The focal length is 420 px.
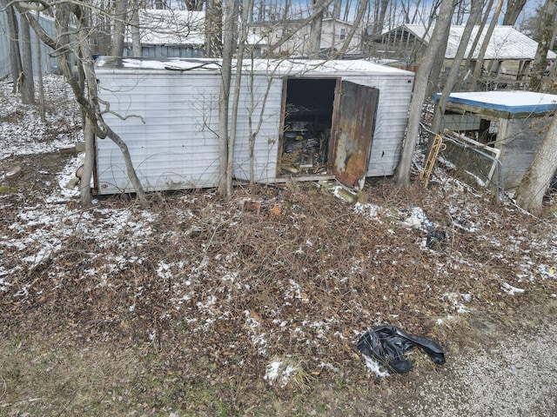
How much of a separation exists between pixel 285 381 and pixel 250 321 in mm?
898

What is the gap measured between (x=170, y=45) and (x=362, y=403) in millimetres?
17161

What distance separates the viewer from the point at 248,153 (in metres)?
7.64

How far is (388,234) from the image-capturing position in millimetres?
6484

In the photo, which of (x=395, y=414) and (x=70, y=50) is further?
(x=70, y=50)

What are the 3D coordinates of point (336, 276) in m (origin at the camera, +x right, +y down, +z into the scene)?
(0.75, 0.89, 5.47)

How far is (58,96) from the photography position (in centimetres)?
1334

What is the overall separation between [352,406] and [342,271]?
2010mm

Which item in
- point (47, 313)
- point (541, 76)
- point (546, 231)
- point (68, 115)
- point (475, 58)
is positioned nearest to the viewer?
point (47, 313)

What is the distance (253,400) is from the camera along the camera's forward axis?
3.77 m

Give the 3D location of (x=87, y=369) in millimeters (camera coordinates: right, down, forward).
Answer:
(-1811, 1530, 3982)

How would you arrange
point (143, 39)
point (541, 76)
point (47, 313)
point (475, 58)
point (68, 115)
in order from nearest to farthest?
point (47, 313) → point (68, 115) → point (541, 76) → point (143, 39) → point (475, 58)

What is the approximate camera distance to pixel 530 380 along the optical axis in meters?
4.19

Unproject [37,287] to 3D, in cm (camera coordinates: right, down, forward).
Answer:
(-281, 93, 490)

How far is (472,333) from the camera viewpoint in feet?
15.6

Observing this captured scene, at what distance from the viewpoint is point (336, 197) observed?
7.61 m

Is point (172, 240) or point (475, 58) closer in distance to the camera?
point (172, 240)

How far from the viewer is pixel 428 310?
505 cm

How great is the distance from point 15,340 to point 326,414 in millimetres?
3181

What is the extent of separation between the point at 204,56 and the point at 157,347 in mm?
11264

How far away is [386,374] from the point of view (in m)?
4.12

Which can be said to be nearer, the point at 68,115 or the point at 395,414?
the point at 395,414

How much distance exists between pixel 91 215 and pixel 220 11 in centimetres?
586
